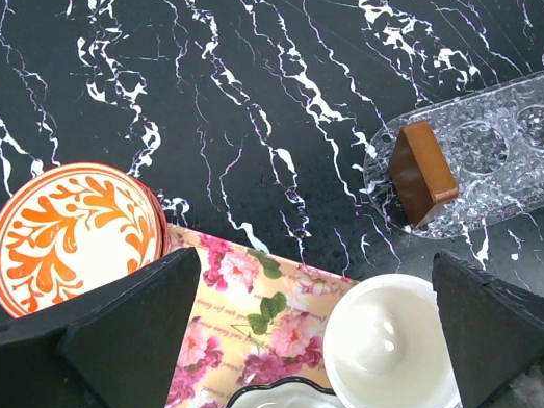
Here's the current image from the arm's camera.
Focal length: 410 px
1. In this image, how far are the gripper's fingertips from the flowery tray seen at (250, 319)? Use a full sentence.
From the fingertips, the distance to the flowery tray seen at (250, 319) comes to 19.3 cm.
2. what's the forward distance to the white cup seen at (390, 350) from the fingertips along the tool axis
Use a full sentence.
The gripper's remaining advance to be level with the white cup seen at (390, 350) is 3.1 cm.
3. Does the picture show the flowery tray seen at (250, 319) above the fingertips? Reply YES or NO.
NO.
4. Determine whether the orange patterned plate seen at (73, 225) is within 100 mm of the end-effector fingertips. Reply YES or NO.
NO.
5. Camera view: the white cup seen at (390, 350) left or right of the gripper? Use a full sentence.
Aligning the TCP with the white cup seen at (390, 350) requires a shift to the right.
